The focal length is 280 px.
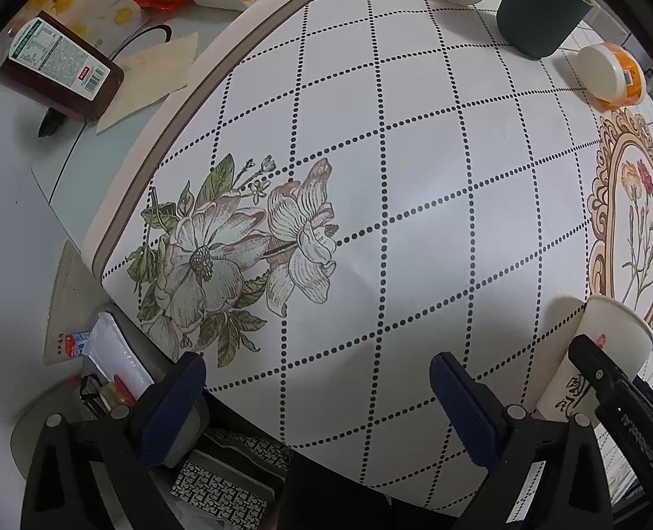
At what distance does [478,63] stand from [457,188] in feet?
0.41

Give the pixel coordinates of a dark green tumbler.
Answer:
[542,10]

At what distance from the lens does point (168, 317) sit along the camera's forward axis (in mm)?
168

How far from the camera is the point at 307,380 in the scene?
0.16 meters

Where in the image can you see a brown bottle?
(57,65)

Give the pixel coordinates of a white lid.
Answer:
(613,75)

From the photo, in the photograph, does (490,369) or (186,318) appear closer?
(490,369)

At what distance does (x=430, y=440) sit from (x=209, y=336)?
0.16 metres

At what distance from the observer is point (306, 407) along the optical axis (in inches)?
6.17

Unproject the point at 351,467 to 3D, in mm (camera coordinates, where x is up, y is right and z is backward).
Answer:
(-140, 19, -152)

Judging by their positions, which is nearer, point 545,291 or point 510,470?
point 510,470

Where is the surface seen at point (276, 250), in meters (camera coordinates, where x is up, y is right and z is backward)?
(0.009, -0.029, -0.161)

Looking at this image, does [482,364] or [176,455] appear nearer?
[482,364]

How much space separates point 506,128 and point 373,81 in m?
0.10

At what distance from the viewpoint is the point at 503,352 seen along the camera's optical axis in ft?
0.48

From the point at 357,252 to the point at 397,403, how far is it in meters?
0.10

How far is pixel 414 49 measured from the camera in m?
0.16

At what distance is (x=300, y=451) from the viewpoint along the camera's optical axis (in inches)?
6.15

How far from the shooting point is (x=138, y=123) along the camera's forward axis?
0.18 metres

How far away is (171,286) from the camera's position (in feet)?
0.55
